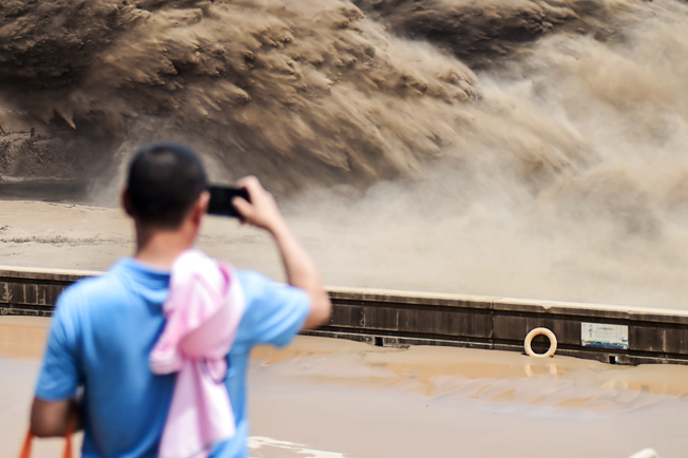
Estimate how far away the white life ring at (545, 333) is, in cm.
3020.5
